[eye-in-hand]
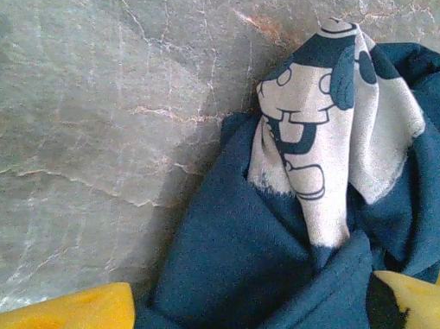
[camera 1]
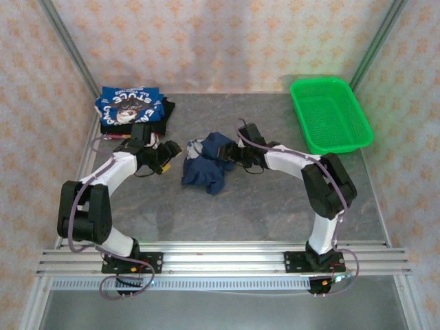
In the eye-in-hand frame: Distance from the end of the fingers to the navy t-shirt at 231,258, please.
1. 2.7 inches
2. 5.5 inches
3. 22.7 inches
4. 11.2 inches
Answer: 1
